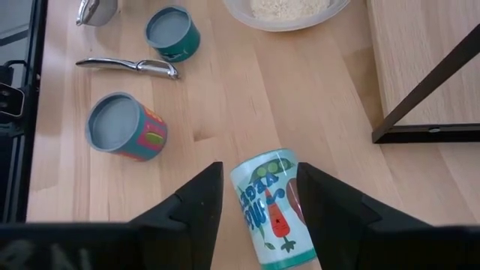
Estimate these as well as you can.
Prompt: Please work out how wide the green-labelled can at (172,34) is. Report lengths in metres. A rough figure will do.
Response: Approximately 0.07 m.

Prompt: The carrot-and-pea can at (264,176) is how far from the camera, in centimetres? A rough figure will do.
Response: Approximately 19 cm.

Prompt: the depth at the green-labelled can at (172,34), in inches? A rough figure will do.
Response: Approximately 12 in.

